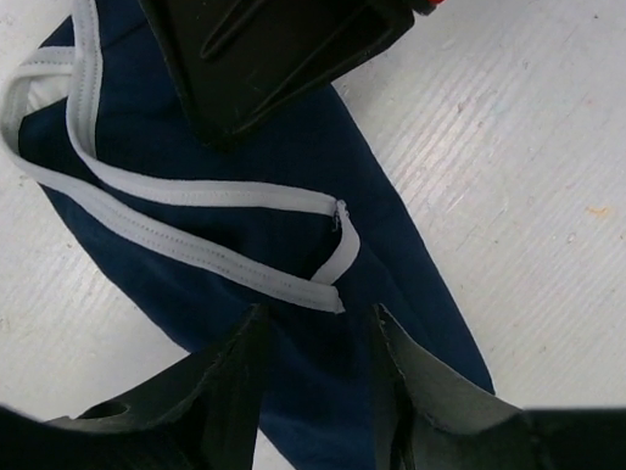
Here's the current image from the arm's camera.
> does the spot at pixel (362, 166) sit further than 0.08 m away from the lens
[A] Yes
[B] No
[A] Yes
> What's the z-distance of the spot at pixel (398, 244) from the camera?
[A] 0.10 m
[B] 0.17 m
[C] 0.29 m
[B] 0.17 m
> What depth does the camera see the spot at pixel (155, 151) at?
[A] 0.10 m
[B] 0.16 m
[B] 0.16 m
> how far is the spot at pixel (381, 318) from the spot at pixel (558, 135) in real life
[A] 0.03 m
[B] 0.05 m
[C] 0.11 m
[C] 0.11 m
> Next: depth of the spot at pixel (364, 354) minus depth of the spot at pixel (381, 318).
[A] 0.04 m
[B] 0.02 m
[A] 0.04 m
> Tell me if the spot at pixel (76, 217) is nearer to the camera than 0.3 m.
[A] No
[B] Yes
[B] Yes
